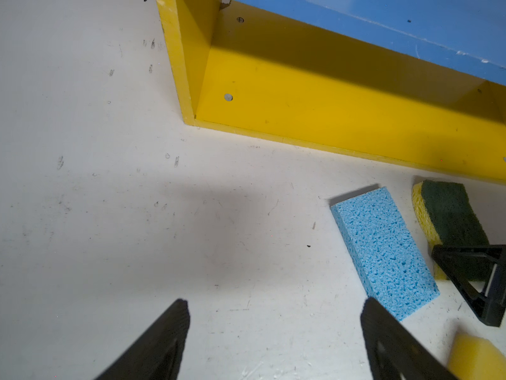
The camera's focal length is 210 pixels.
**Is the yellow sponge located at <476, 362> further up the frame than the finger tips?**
No

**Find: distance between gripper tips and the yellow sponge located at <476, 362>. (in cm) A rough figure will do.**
24 centimeters

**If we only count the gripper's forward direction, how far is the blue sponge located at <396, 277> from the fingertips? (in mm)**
94 millimeters

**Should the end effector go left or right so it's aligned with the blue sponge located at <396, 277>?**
Right

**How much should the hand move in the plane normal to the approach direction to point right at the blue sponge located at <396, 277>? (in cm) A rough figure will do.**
Right by 13 centimeters; down by 9 centimeters

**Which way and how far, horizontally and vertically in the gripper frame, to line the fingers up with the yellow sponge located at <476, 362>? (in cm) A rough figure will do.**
Right by 19 centimeters; down by 14 centimeters

